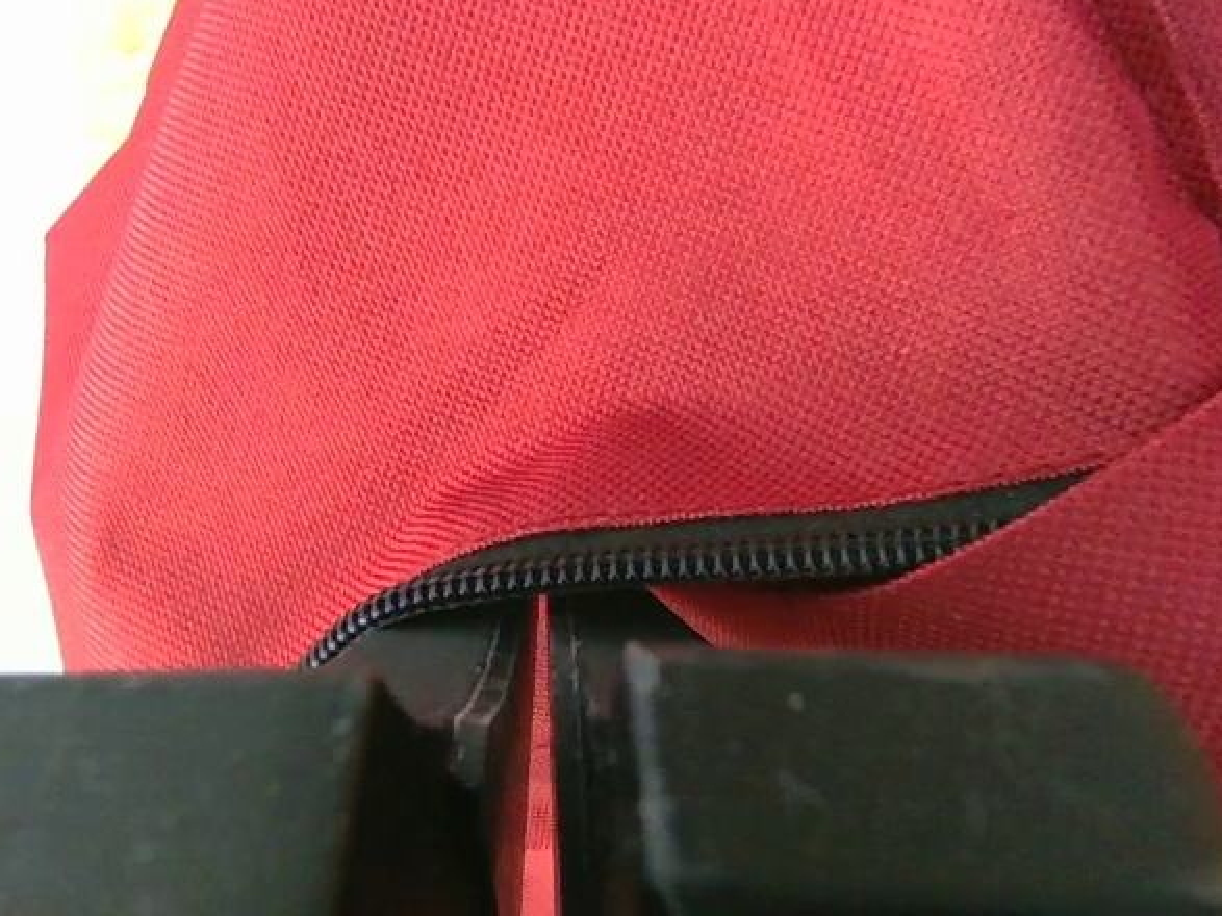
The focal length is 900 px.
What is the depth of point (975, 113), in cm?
9.4
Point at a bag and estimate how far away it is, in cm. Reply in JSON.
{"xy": [606, 227], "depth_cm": 10.9}
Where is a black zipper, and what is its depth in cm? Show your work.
Location: (852, 550)
Edge pixels: (347, 612), (1023, 514)
Apparent span = √((1023 − 347)² + (612 − 514)²) = 683 px
Physical span ≈ 6.9 cm
Depth = focal length × physical span ÷ apparent span = 900 × 6.9 ÷ 683 = 9.1 cm
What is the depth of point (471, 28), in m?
0.111
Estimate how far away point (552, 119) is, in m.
0.110
